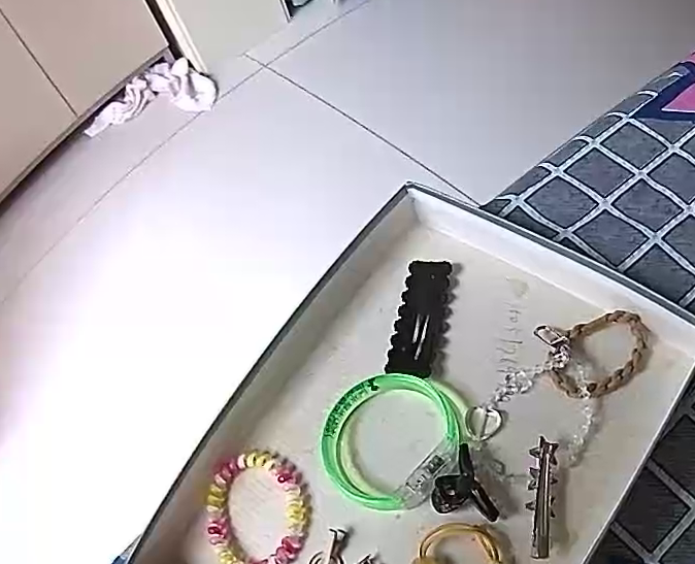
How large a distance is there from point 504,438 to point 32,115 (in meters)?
1.522

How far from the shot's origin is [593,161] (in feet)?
1.390

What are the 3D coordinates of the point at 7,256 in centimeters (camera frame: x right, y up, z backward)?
(-87.5, 12.1, -146.9)

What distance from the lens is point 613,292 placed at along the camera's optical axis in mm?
342

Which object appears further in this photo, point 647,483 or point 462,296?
point 462,296

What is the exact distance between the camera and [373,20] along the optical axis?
153.5 centimetres

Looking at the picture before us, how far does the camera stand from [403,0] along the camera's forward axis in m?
1.556

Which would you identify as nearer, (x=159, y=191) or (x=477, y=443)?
(x=477, y=443)

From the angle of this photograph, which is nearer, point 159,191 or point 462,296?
point 462,296

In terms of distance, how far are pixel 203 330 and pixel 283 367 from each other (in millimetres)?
809

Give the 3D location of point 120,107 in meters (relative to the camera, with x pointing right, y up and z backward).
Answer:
(-0.616, 0.486, -1.583)

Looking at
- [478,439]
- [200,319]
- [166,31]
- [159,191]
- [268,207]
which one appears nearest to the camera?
[478,439]

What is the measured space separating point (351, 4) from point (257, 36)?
25.3cm

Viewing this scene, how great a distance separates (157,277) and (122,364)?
186 mm

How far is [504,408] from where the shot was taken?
338mm

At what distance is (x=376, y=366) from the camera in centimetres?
37.7

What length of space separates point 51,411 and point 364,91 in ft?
3.044

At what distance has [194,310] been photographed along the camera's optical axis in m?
1.185

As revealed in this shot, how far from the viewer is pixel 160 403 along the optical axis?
1.105 m

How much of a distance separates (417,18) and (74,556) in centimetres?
138.7

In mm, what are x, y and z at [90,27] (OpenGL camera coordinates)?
(-657, 656, -1399)

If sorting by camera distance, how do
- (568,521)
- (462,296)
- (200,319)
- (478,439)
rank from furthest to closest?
(200,319)
(462,296)
(478,439)
(568,521)

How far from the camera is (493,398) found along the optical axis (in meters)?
0.343
